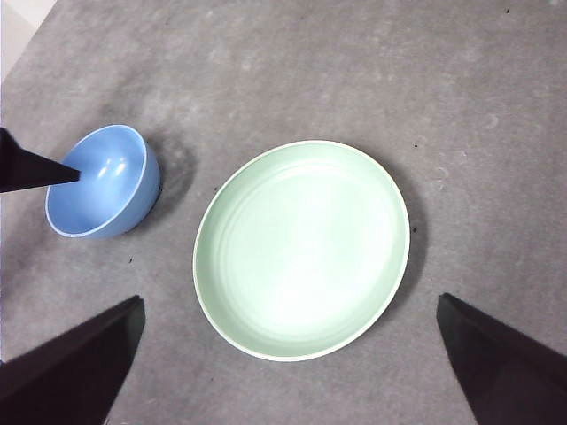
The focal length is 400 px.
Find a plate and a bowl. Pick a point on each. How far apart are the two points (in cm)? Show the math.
Plate: at (302, 249), depth ≈ 36.2 cm
Bowl: at (97, 181), depth ≈ 48.6 cm
Difference in the image plane ≈ 25.5 cm
Depth difference = 48.6 − 36.2 = 12.4 cm
Straight-line distance = √(difference in the image plane² + depth difference²) = √(25.5² + 12.4²) = 28.4 cm
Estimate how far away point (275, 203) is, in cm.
38.8
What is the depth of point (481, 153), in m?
0.339
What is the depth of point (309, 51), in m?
0.462
